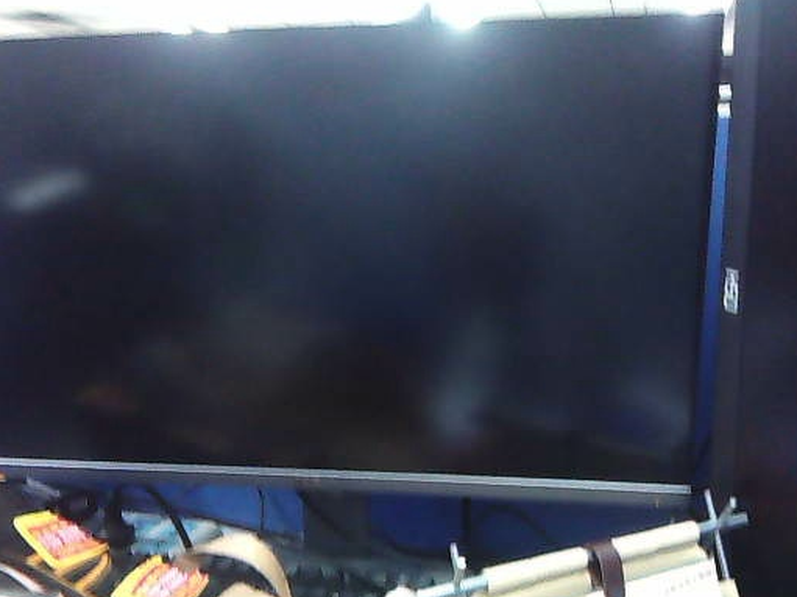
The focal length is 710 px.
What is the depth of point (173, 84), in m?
0.548
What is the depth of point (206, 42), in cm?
54.0
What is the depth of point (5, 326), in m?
0.604
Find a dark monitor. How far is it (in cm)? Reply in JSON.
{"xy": [395, 257], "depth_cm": 55.5}
